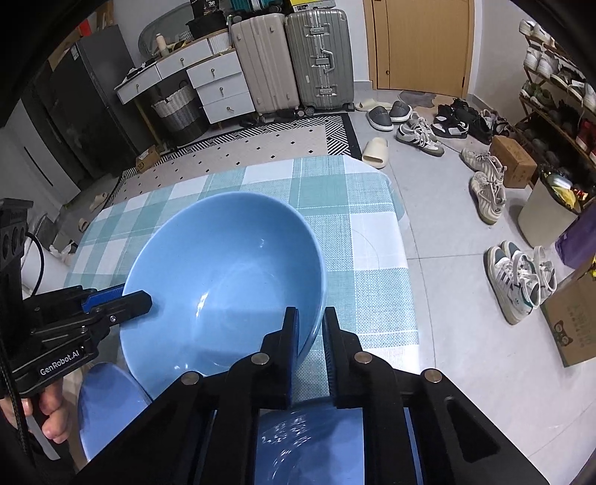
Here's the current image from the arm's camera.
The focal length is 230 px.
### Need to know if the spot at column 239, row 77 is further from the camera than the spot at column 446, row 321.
Yes

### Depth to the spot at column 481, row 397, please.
Around 47.7 centimetres

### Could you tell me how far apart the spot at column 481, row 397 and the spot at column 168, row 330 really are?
Around 85.6 centimetres

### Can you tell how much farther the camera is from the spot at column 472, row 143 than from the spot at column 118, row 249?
Around 70.6 centimetres

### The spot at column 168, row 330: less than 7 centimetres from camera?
No

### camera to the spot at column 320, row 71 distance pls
Around 111.7 centimetres

